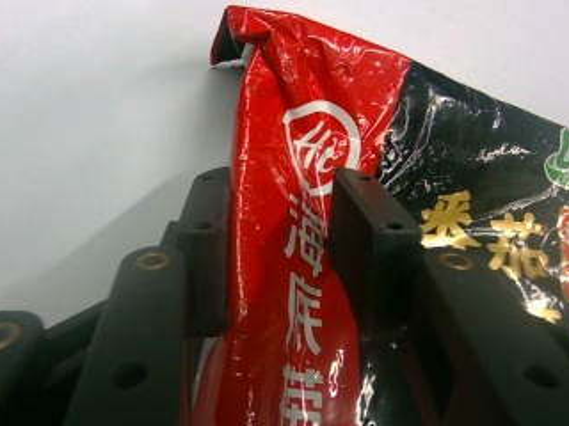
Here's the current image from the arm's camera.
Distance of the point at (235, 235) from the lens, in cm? 8.2cm
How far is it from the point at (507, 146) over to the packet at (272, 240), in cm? 7.5cm
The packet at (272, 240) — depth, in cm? 8.6cm
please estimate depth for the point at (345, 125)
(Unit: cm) 9.8cm
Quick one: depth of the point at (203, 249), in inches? 2.9in
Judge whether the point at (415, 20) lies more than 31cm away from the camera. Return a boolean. false
